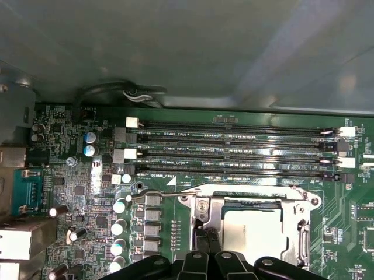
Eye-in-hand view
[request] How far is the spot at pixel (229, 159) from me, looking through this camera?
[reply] 6.5 inches
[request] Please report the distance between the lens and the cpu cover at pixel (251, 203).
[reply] 6.3 inches
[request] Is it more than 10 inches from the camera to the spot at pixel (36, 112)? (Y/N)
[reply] N
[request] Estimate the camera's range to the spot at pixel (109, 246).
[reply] 6.4 inches
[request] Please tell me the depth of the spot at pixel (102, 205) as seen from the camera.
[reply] 6.5 inches
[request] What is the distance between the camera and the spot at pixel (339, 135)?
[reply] 6.0 inches
